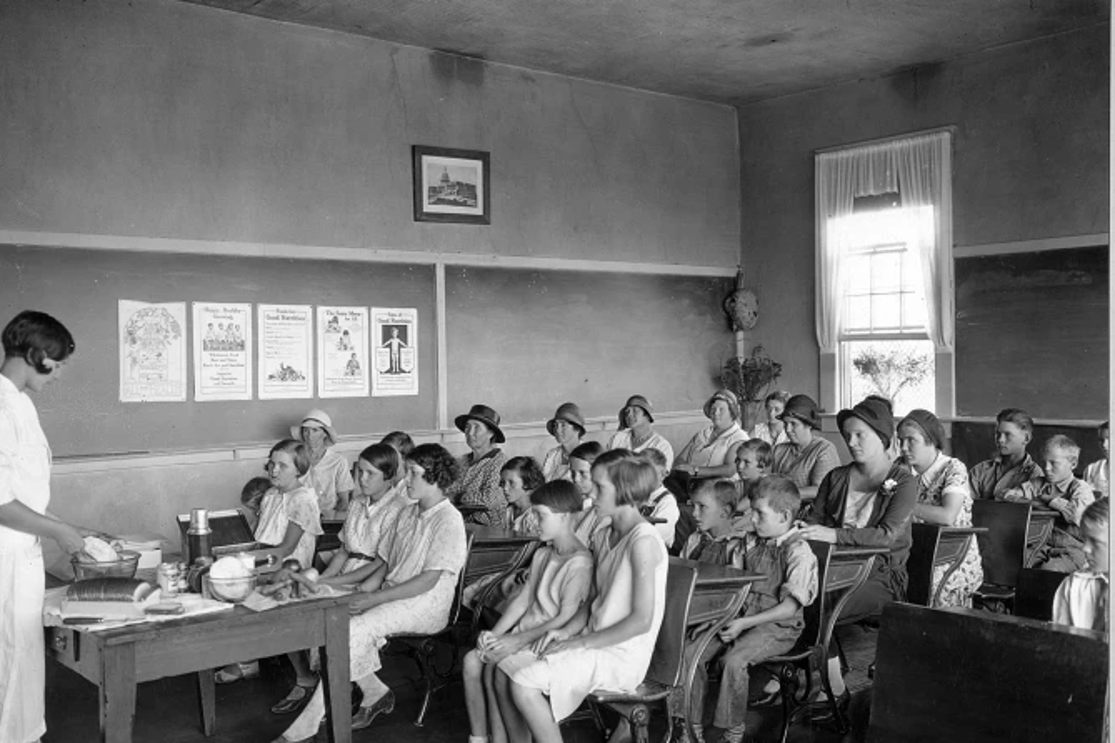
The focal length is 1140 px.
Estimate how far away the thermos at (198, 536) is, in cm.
404.3
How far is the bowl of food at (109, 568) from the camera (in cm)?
377.7
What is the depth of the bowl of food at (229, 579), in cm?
360.9
